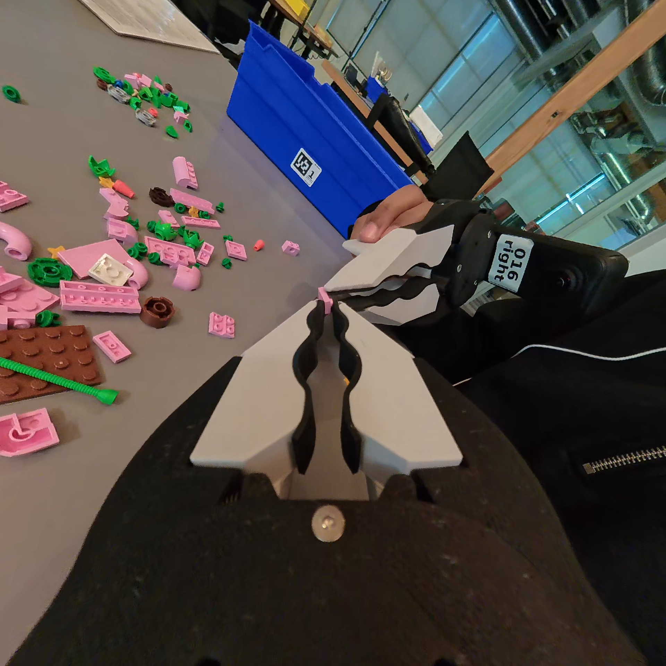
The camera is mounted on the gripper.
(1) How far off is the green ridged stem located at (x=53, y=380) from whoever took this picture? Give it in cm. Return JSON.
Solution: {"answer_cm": 11.7}
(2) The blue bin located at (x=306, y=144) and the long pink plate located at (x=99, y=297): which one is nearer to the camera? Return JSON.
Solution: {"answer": "long pink plate"}
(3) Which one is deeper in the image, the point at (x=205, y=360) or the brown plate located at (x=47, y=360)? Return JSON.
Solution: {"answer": "point at (x=205, y=360)"}
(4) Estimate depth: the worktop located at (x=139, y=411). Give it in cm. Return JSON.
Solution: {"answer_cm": 13.8}
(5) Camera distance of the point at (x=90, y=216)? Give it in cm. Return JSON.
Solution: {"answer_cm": 17.6}
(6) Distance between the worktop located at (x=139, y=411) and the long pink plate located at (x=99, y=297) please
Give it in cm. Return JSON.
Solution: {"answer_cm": 6.5}
